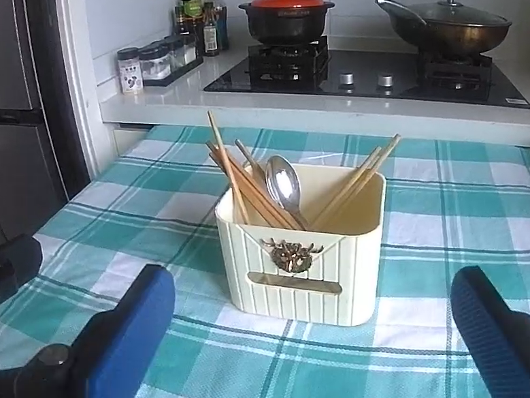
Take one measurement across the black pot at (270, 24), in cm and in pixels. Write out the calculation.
Actual span ≈ 20.2 cm
Opposite edges: (248, 24), (325, 23)
Span in the image = √((325 − 248)² + (24 − 23)²) = 77 px
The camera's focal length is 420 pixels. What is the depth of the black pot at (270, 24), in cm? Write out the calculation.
Depth = focal length × actual span ÷ span in the image = 420 × 20.2 ÷ 77 = 110.2 cm
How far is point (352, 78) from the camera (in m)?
0.932
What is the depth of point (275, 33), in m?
1.035
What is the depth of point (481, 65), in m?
0.960
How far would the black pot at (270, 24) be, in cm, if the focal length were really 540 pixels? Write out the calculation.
Depth = focal length × actual span ÷ span in the image = 540 × 20.2 ÷ 77 = 141.7 cm
